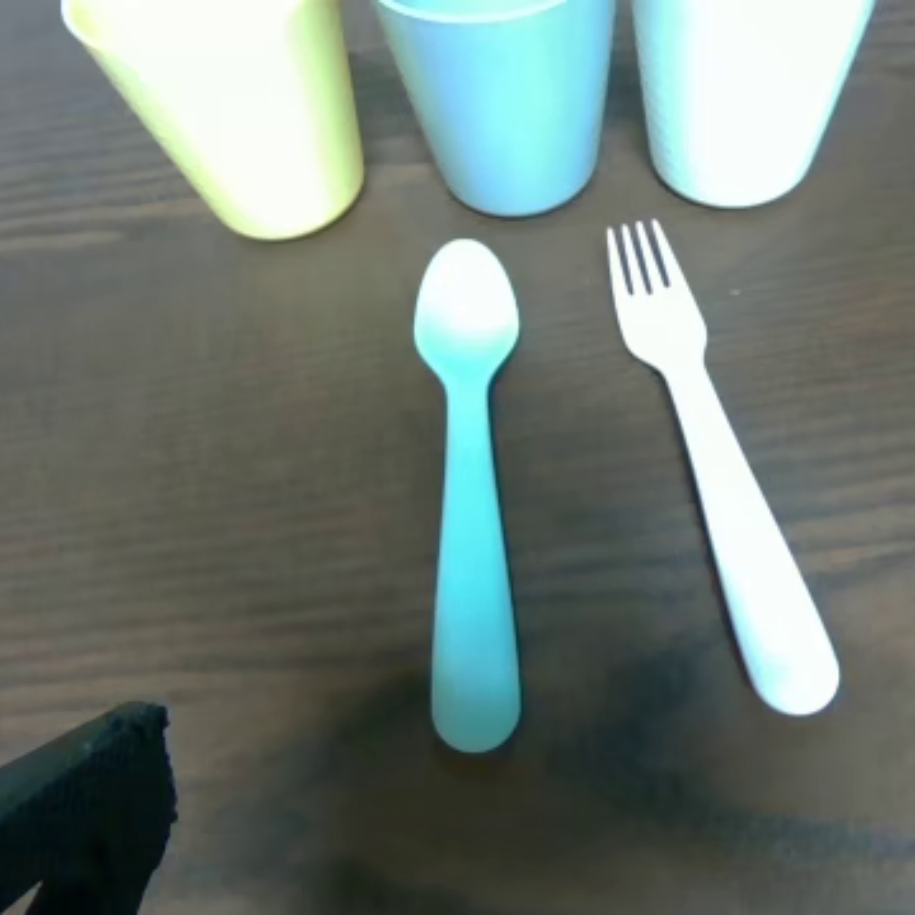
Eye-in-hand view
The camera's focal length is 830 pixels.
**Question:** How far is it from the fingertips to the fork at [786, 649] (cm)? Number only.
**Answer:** 12.5

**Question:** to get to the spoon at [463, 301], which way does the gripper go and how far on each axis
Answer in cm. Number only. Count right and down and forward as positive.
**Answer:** -2.8, -0.1, +18.9

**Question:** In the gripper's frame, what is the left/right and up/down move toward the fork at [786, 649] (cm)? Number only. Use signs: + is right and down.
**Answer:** +5.9, +6.0

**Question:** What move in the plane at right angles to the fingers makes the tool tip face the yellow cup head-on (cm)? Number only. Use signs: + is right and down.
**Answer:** -9.0, -7.0

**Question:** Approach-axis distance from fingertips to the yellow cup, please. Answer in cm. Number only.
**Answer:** 18.1

